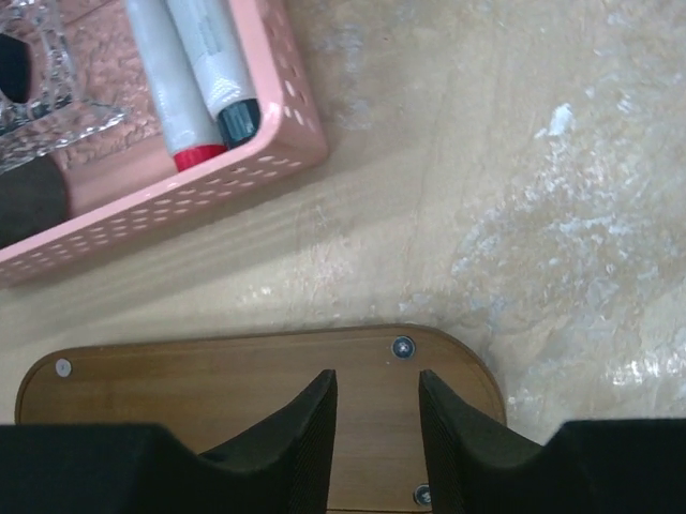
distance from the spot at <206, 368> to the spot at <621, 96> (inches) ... 10.1
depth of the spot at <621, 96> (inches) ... 8.3
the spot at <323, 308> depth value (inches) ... 10.6
